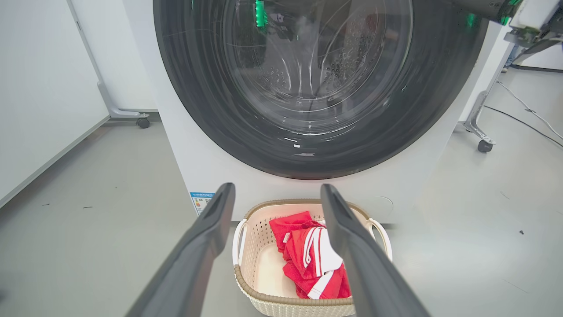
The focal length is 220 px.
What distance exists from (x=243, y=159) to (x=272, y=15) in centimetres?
25.7

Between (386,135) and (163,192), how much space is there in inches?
28.88

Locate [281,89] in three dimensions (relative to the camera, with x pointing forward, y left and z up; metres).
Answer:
(0.416, 0.002, 0.159)

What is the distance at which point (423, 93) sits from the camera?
34.9cm

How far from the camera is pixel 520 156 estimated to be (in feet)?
3.19

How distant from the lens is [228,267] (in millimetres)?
544

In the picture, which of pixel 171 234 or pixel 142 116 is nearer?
pixel 171 234

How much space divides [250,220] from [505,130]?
1556 mm

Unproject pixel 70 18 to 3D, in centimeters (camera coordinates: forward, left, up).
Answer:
(83.8, 90.7, 65.6)

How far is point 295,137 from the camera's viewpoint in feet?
1.40

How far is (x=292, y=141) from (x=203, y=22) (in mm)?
244

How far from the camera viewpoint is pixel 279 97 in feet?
1.39

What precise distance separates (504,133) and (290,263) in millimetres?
1469

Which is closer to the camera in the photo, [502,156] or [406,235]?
[406,235]

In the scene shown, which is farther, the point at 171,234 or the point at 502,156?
the point at 502,156

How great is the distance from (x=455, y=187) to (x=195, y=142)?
0.91 m

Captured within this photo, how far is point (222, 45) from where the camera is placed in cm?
35.3

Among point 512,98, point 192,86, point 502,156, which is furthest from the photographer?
point 512,98

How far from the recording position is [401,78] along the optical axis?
35.4cm

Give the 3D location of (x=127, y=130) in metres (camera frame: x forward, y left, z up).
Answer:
(1.151, 0.854, 0.222)

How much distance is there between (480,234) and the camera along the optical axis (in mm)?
629

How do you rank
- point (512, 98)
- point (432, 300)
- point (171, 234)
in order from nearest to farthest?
1. point (432, 300)
2. point (171, 234)
3. point (512, 98)

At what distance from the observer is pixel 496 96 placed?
1.64 meters
